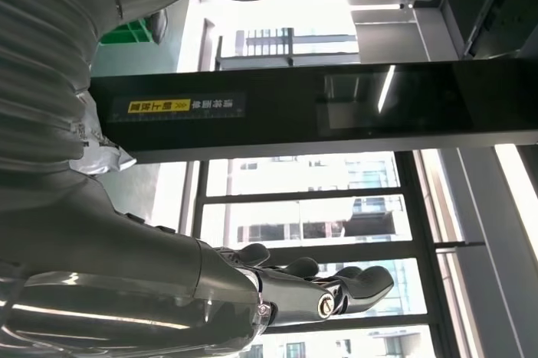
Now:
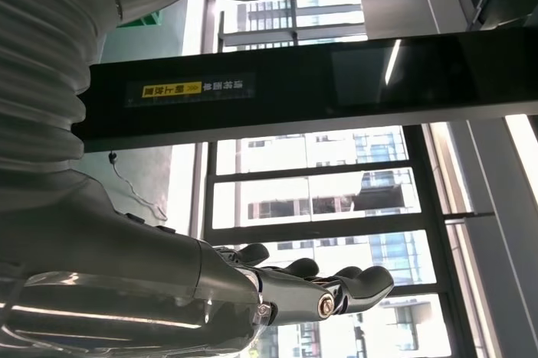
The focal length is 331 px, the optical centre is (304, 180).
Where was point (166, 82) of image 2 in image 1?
[154, 99]
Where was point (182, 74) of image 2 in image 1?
[171, 91]
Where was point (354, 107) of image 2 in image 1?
[346, 130]
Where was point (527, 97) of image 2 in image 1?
[521, 127]
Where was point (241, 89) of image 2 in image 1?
[230, 108]
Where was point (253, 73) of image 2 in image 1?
[244, 92]
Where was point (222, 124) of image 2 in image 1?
[209, 143]
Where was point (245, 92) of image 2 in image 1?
[235, 111]
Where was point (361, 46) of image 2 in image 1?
[355, 70]
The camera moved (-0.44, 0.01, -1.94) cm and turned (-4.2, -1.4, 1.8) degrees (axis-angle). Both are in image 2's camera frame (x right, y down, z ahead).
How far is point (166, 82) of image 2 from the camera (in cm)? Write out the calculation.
Match in image 1: (154, 99)
Lens distortion: small
Without the rotation = (154, 99) rotated by (4.2, 1.4, -1.8) degrees = (158, 79)
Disparity in x = 158 − 166 = -8 px, too small to triangulate
Estimated depth ≈ 49.6 cm
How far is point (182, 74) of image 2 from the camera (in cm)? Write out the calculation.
Match in image 1: (171, 91)
Lens distortion: small
Without the rotation = (171, 91) rotated by (4.2, 1.4, -1.8) degrees = (174, 70)
Disparity in x = 174 − 182 = -8 px, too small to triangulate
Estimated depth ≈ 50.0 cm
